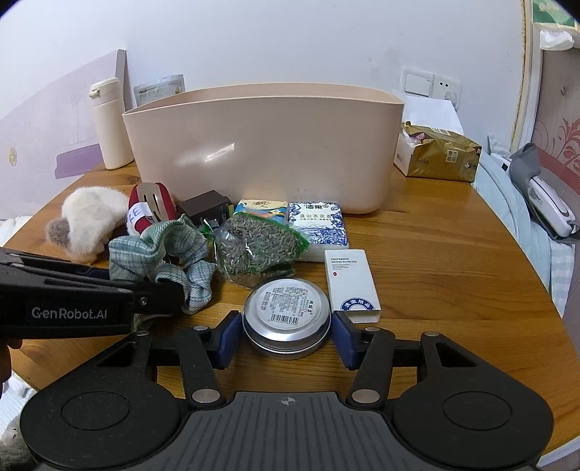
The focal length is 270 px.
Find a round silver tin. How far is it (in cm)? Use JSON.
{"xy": [286, 313], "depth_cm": 13.7}
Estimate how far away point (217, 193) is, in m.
0.249
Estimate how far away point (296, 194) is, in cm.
25.1
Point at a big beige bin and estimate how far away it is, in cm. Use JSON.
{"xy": [268, 141], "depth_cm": 21.6}
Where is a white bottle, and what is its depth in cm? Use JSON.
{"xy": [105, 94], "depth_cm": 33.9}
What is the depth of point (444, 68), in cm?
49.7
